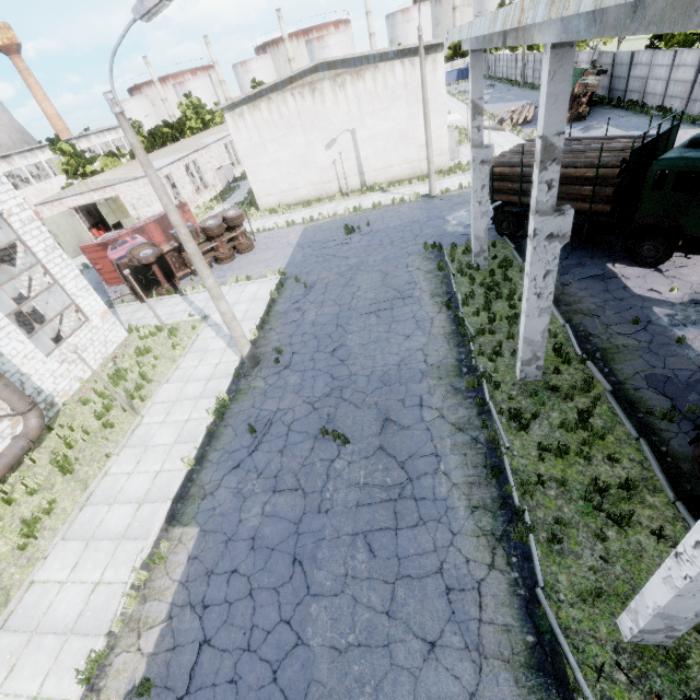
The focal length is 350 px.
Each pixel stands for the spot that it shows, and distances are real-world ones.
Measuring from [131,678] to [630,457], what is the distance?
37.4 feet

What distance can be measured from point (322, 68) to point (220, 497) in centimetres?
2810

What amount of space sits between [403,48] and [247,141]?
511 inches

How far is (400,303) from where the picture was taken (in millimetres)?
14914

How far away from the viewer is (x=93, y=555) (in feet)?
29.9

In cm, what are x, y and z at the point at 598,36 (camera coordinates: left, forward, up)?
(-280, 395, 353)

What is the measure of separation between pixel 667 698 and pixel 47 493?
49.6 ft

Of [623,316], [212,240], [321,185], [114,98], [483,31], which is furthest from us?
[321,185]

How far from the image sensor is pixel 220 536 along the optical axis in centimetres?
871

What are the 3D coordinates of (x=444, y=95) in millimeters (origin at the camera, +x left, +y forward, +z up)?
(-6745, 24953, 18130)

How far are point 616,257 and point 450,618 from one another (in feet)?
46.8

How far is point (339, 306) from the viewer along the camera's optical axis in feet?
52.1

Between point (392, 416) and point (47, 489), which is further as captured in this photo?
point (47, 489)

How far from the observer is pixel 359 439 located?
997 cm

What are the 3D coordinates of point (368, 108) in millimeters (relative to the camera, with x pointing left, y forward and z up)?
(-1331, 25812, 17786)

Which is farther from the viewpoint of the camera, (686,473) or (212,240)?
(212,240)

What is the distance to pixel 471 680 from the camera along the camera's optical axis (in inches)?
227

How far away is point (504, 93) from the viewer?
51688mm

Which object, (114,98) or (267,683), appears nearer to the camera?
(267,683)

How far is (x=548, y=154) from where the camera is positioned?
657 cm

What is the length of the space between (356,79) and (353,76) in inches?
9.5

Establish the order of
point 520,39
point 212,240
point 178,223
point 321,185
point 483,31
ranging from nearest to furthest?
point 520,39 < point 483,31 < point 178,223 < point 212,240 < point 321,185

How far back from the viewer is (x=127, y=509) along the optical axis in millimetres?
9992
